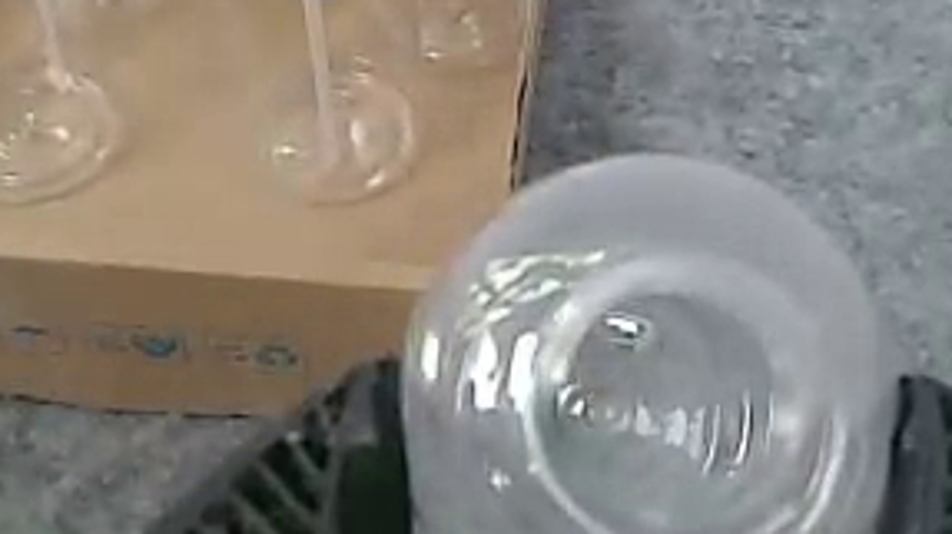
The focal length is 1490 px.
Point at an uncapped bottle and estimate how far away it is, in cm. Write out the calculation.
Position in the image: (651, 379)
Endpoints: (403, 384), (889, 428)
Size in pixels = √((889 - 403)² + (428 - 384)²) = 488 px
Physical size ≈ 4.1 cm
Distance from the camera = focal length · physical size / size in pixels = 1490 · 4.1 / 488 = 12.5 cm
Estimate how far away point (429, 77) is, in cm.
36.2
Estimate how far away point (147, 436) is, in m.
0.298
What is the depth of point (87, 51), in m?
0.361
